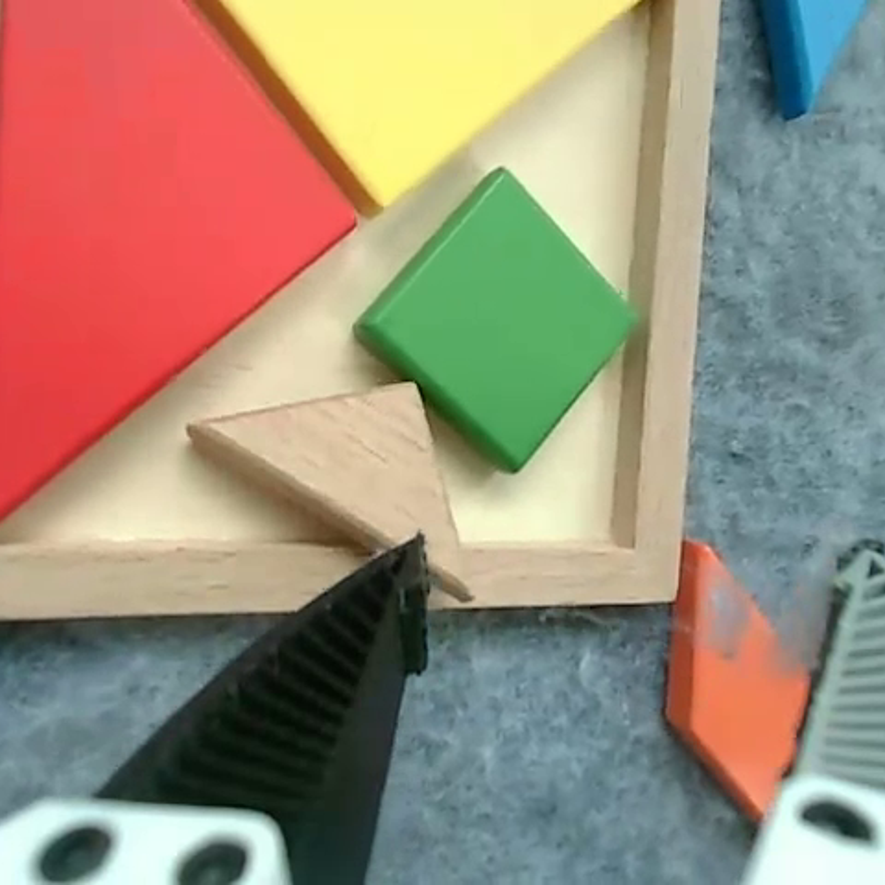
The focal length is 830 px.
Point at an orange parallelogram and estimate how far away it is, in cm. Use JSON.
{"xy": [729, 684], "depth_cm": 15.6}
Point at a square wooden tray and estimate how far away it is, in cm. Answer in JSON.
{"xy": [666, 277], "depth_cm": 14.8}
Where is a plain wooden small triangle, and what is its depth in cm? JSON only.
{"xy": [345, 463], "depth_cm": 12.6}
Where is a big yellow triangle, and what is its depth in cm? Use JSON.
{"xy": [419, 63], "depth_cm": 12.9}
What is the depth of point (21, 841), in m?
0.070
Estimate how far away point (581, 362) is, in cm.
14.0
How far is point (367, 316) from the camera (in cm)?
12.8
